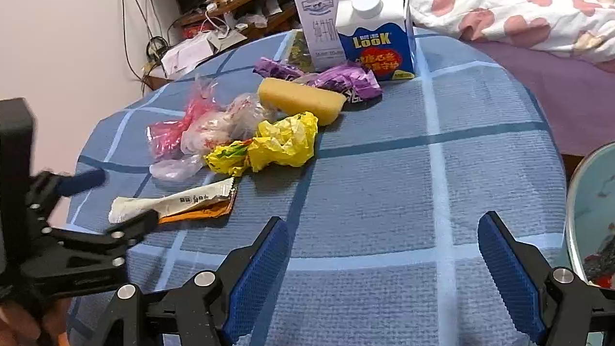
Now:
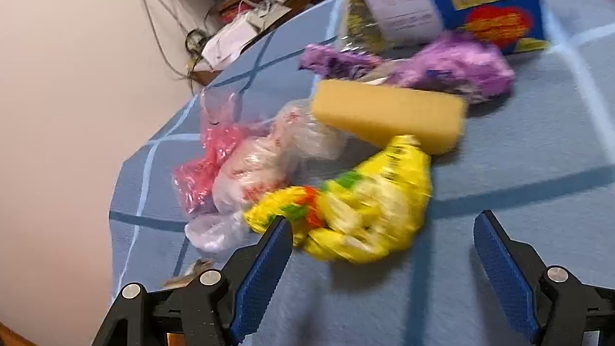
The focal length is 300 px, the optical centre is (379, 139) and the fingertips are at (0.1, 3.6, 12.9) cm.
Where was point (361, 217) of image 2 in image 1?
[281, 135]
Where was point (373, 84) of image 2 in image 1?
[296, 83]
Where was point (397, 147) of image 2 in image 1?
[303, 113]
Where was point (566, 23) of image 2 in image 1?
[431, 63]
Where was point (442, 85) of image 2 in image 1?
[336, 89]
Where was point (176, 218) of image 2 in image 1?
[141, 164]
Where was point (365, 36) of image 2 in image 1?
[300, 61]
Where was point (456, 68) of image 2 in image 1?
[346, 80]
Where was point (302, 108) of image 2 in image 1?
[252, 99]
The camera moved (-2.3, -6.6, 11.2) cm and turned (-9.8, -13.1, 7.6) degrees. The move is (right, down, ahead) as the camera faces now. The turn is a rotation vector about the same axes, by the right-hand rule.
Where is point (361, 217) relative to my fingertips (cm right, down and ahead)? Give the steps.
In image 1: (281, 135)
Lens distortion: small
Without the rotation = (281, 135) rotated by (9.8, 13.1, -7.6) degrees = (349, 93)
Disparity in y = 93 - 217 = -124 px
Pixels from centre = 93 - 139 = -46 px
Depth = (focal length * move down - pixels from centre * move ahead) / disparity = (300 * (-6.6) - (-46) * 11.2) / (-124) = (-1980 - (-515.2)) / (-124) = -1464.8 / (-124) = 11.8 cm
Right of the camera = (x - centre x) * depth / focal length = (361 - 379) * 11.8 / 300 = -0.7 cm
Down from the camera = (y - centre y) * depth / focal length = (217 - 139) * 11.8 / 300 = 3.1 cm
From the fingertips = (right, down, depth) - fingertips = (-0.7, 3.1, 11.8) - (0.1, 3.6, 12.9) = (-0.8, -0.5, -1.1) cm
Between the fingers? yes
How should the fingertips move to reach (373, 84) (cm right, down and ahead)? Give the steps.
In image 1: (296, 83)
Lens distortion: small
Without the rotation = (296, 83) rotated by (9.8, 13.1, -7.6) degrees = (354, 38)
Disparity in y = 38 - 84 = -46 px
Pixels from centre = 38 - 139 = -101 px
Depth = (focal length * move down - pixels from centre * move ahead) / disparity = (300 * (-6.6) - (-101) * 11.2) / (-46) = (-1980 - (-1131.2)) / (-46) = -848.8 / (-46) = 18.5 cm
Right of the camera = (x - centre x) * depth / focal length = (373 - 379) * 18.5 / 300 = -0.4 cm
Down from the camera = (y - centre y) * depth / focal length = (84 - 139) * 18.5 / 300 = -3.4 cm
From the fingertips = (right, down, depth) - fingertips = (-0.4, -3.4, 18.5) - (0.1, 3.6, 12.9) = (-0.5, -7.0, 5.6) cm
Between the fingers? no
